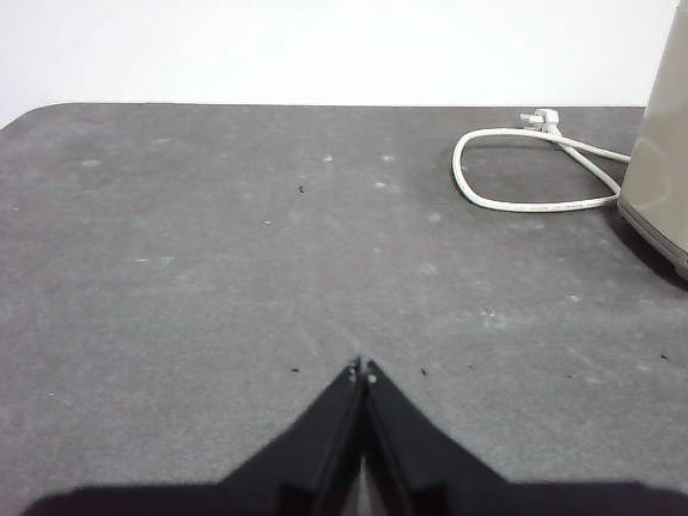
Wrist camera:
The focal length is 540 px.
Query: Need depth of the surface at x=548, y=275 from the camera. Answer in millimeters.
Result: 392 mm
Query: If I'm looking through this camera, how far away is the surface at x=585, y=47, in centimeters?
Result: 73.8 cm
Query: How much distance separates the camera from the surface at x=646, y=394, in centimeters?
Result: 29.3 cm
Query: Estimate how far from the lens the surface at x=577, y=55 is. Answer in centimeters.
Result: 74.4 cm
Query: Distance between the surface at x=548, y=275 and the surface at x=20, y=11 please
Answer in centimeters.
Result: 68.2 cm
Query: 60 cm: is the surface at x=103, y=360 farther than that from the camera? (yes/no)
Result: No
